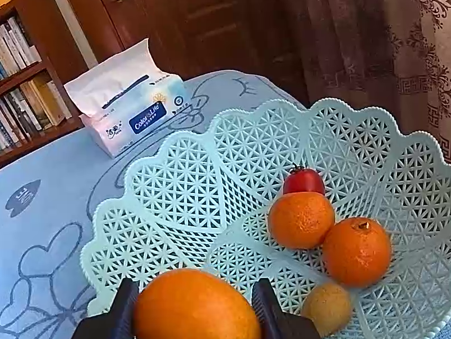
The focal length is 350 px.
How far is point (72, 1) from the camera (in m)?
1.142
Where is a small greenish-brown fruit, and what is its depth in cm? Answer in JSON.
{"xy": [327, 307], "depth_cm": 15.3}
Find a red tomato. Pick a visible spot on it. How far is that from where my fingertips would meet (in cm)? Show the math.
Where the fingertips would meet: at (195, 297), depth ≈ 12.9 cm
Red tomato: at (304, 182), depth ≈ 22.1 cm
Ahead = object depth - fingertip depth = 22.1 - 12.9 = 9.2 cm
Right of the fingertips ≈ 7.2 cm
Down from the fingertips ≈ -4.9 cm
Straight-line distance = sqrt(ahead^2 + right^2 + down^2) = sqrt(9.2^2 + 7.2^2 + (-4.9)^2) = 12.7 cm
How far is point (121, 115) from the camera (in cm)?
39.7
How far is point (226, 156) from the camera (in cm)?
26.5
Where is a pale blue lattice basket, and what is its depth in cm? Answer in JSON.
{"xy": [197, 193], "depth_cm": 25.8}
